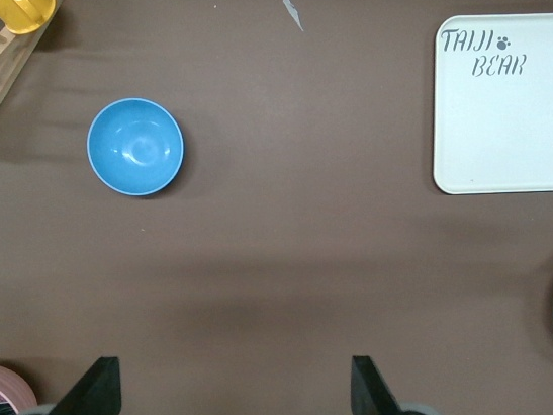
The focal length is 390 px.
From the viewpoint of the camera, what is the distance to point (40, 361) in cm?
61.1

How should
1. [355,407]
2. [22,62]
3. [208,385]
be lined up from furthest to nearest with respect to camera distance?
[208,385] > [22,62] > [355,407]

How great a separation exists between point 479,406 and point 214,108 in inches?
25.80

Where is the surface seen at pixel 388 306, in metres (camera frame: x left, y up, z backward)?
(-0.181, -0.160, -0.635)

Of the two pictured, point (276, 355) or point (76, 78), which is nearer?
point (76, 78)

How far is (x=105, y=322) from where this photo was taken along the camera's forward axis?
0.611 metres

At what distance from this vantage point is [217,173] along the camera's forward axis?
60.0 cm

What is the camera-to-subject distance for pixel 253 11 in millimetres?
581

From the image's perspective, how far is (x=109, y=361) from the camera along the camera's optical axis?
140 millimetres

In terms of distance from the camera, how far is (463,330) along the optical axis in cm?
64.6

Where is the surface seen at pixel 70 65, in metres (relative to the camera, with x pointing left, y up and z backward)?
(0.307, 0.211, -0.572)

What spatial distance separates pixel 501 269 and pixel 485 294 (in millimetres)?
47

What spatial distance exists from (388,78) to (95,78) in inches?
17.35

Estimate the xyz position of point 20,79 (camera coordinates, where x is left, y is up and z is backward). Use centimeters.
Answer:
(38.2, 19.1, -56.9)

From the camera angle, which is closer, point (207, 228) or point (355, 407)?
point (355, 407)

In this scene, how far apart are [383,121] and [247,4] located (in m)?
0.268

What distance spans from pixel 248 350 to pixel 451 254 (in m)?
0.362

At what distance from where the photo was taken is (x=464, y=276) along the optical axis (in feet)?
2.094

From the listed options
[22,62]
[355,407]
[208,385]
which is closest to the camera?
[355,407]

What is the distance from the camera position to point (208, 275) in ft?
2.013

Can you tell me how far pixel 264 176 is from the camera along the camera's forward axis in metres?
0.605

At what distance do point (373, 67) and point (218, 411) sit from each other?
0.601 m

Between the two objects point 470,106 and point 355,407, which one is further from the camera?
point 470,106
